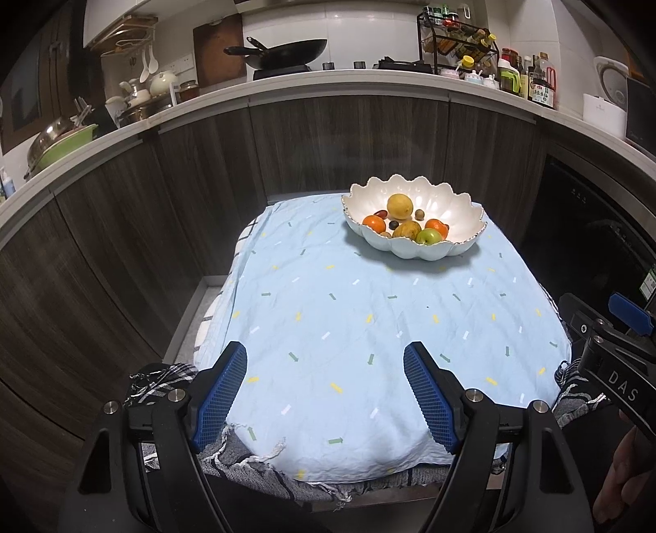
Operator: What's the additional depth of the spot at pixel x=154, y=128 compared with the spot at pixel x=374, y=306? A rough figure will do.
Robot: Subtracting the depth of the spot at pixel x=374, y=306 from that of the spot at pixel x=154, y=128 gives 24 cm.
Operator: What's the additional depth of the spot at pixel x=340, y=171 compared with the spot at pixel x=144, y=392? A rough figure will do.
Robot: Subtracting the depth of the spot at pixel x=144, y=392 from that of the spot at pixel x=340, y=171 gives 53 cm.
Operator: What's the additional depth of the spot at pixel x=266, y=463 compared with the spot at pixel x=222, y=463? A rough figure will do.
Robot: Subtracting the depth of the spot at pixel x=222, y=463 from that of the spot at pixel x=266, y=463 gives 3 cm.
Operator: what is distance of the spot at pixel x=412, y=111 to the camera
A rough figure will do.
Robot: Measured from the camera, the spot at pixel x=412, y=111 is 58 cm away.
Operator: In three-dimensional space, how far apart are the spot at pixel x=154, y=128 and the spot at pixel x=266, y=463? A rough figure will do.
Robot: The spot at pixel x=266, y=463 lies at a distance from the spot at pixel x=154, y=128 of about 95 cm.
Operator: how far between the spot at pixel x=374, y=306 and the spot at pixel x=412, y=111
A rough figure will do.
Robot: The estimated distance from the spot at pixel x=412, y=111 to the spot at pixel x=374, y=306 is 59 cm.
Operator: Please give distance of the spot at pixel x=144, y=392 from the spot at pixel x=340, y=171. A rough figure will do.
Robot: The vector from the spot at pixel x=144, y=392 to the spot at pixel x=340, y=171 has a length of 74 cm.
